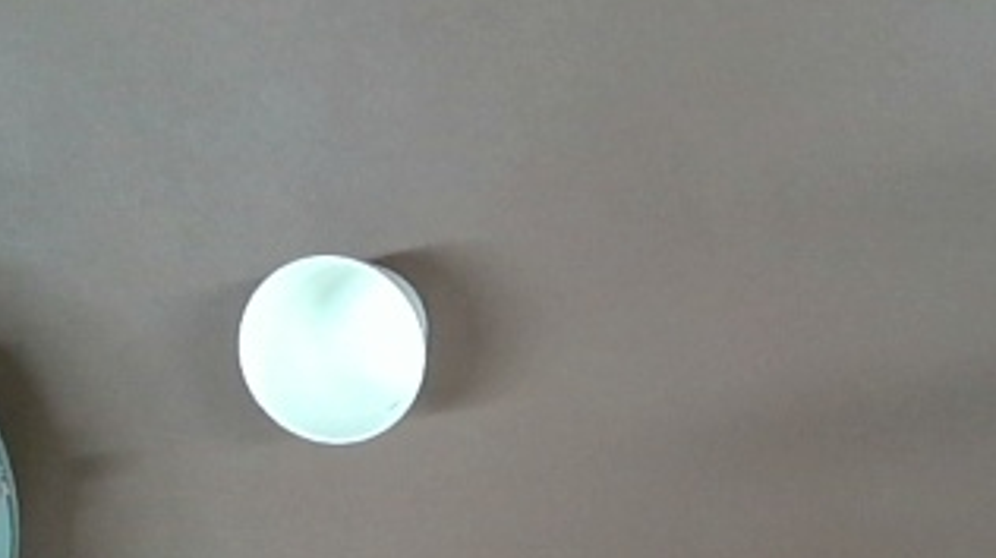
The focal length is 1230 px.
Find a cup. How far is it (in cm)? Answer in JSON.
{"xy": [332, 332], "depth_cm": 50.8}
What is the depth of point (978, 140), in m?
0.557
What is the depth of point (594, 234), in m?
0.569
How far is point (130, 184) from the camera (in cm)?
56.4
